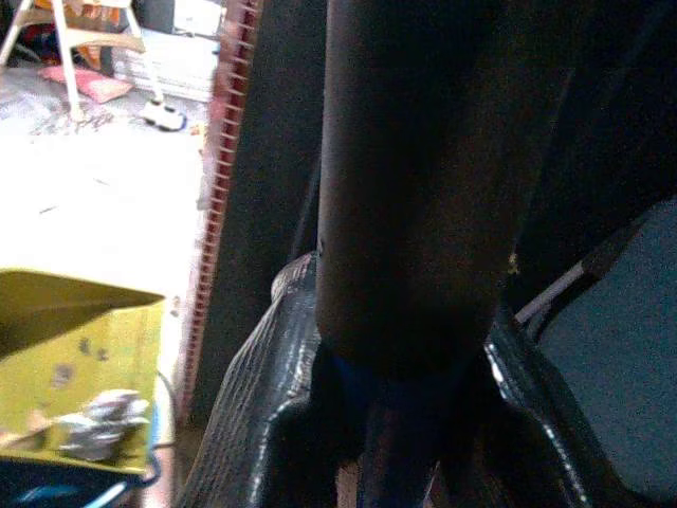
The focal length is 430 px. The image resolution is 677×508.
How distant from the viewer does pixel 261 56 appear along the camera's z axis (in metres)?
0.47

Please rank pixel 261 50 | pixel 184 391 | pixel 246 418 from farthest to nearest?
pixel 184 391 → pixel 261 50 → pixel 246 418

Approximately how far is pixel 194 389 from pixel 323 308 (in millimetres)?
842

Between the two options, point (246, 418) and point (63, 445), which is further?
point (63, 445)

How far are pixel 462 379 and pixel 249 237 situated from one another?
1.866 ft

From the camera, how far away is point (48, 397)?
1.987 feet

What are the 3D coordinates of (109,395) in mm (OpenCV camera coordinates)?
(-329, 213, 614)

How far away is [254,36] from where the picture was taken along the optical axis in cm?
45.3

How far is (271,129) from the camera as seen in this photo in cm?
51.6

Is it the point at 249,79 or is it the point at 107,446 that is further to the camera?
the point at 107,446

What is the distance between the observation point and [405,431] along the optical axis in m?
0.07

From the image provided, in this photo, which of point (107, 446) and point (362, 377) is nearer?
point (362, 377)

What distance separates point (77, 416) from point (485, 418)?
2.262ft

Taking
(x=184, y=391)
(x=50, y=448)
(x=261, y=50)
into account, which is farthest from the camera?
(x=184, y=391)

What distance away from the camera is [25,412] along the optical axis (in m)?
0.59

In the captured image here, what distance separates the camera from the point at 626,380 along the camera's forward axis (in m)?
0.56

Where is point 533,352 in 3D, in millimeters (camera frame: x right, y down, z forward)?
(29, 16, 64)

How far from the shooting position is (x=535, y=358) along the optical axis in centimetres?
6.4

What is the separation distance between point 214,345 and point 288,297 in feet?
2.39

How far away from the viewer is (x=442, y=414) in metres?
0.07

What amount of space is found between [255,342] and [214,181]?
52.4 cm

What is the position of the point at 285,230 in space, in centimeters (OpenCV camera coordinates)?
(-7.7, -2.3, 61.1)

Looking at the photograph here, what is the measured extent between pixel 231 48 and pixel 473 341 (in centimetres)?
49.1
